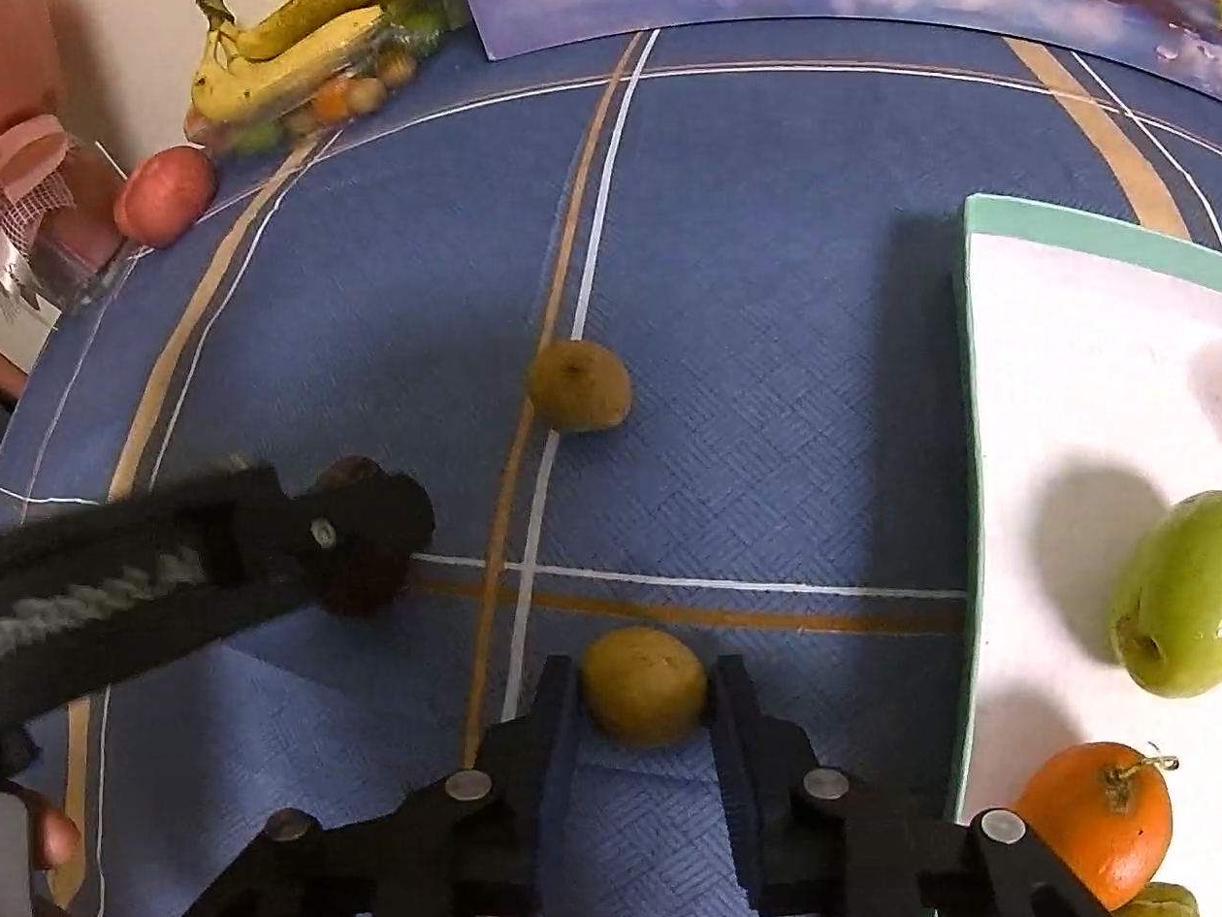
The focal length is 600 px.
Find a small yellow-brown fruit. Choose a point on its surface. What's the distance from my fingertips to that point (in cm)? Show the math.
Where the fingertips would meet: at (642, 684), depth ≈ 12.9 cm
Small yellow-brown fruit: at (642, 684), depth ≈ 11.0 cm
Ahead = object depth - fingertip depth = 11.0 - 12.9 = -1.9 cm
Right of the fingertips ≈ 0.0 cm
Down from the fingertips ≈ -0.5 cm
Distance = √(ahead² + right² + down²) = √((-1.9)² + 0.0² + (-0.5)²) = 2.0 cm
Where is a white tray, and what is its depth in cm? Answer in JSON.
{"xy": [1125, 398], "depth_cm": 11.9}
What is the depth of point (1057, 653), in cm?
10.5
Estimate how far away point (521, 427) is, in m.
0.159
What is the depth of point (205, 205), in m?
0.301
